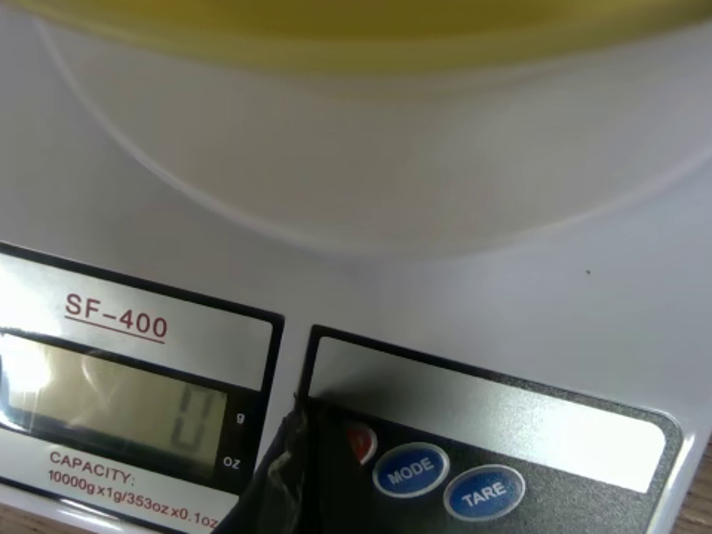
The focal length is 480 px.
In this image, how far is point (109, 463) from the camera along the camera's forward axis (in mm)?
101

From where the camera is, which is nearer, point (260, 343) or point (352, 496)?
point (352, 496)

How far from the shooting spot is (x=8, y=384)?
10.0cm

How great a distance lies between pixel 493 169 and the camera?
0.075 meters

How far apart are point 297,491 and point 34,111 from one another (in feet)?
0.291

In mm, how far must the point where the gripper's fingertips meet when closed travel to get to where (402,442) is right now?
16

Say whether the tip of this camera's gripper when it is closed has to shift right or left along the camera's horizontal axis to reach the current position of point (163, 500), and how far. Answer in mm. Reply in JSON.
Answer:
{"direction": "left", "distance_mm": 34}

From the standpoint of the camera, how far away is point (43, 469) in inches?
4.03

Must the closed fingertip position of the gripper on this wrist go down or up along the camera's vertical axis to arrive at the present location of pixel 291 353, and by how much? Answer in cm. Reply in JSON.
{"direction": "up", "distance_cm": 1.7}

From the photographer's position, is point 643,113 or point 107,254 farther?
point 107,254

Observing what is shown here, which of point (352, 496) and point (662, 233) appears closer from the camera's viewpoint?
point (352, 496)

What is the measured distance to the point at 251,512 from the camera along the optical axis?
5.9 centimetres

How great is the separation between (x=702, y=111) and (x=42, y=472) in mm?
143

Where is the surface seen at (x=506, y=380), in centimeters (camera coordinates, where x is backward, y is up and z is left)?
(-9.0, -2.1, -2.7)

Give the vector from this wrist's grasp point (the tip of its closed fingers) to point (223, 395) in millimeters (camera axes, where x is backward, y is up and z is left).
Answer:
(-1, 8, 20)

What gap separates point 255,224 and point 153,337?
1.35 inches

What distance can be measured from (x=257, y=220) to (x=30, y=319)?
0.188 feet

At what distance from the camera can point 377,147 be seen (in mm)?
76

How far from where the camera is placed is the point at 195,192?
0.081 metres

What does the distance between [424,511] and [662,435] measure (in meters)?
0.046

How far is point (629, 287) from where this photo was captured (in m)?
0.087

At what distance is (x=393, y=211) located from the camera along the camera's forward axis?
0.078 m

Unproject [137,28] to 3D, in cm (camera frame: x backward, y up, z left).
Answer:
(-8.1, 4.1, 3.8)

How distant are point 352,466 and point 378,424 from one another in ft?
0.076

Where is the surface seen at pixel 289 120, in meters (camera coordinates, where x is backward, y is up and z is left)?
(-0.077, 0.024, 0.011)
